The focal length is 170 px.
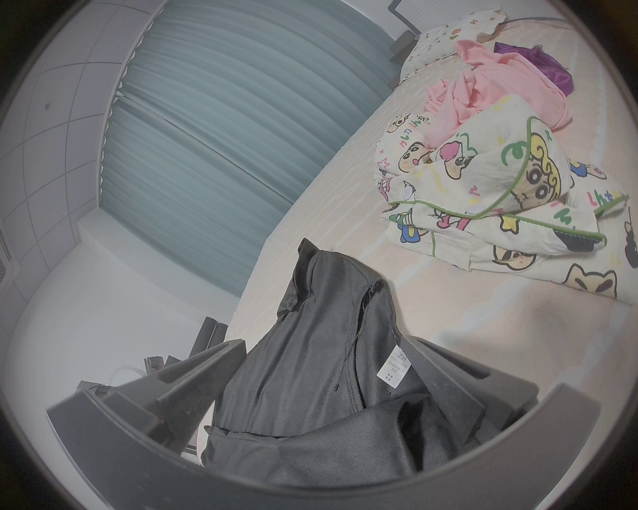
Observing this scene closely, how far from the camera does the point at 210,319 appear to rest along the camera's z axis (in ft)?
6.292

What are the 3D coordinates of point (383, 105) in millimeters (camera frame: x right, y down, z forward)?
(378, -873, 769)

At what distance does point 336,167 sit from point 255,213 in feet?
3.735

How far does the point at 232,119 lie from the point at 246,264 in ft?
5.190

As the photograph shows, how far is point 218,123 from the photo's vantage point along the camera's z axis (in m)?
1.099

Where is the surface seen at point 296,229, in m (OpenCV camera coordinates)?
(-0.089, -0.104, 0.697)

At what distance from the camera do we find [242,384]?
0.310m

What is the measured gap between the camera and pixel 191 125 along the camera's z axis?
106.3cm

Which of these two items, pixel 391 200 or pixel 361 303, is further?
pixel 391 200

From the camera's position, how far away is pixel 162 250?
1823mm

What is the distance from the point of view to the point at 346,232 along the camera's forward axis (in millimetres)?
329

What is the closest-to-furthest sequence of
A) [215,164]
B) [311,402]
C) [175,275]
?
[311,402] < [215,164] < [175,275]

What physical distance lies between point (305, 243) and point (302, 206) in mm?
648

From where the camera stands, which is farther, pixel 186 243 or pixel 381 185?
pixel 186 243

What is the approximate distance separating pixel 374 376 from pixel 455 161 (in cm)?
19.6

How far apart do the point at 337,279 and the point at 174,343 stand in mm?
2357

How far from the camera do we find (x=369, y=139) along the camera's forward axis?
1.909 ft

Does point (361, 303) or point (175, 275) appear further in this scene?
point (175, 275)

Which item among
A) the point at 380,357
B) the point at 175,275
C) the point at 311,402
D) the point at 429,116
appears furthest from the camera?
the point at 175,275

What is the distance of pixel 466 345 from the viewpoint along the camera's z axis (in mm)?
90

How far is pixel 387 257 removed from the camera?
0.677 ft

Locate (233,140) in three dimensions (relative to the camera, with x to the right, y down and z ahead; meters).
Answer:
(-0.722, -0.970, 1.205)

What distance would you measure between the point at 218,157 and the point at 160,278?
1727 millimetres
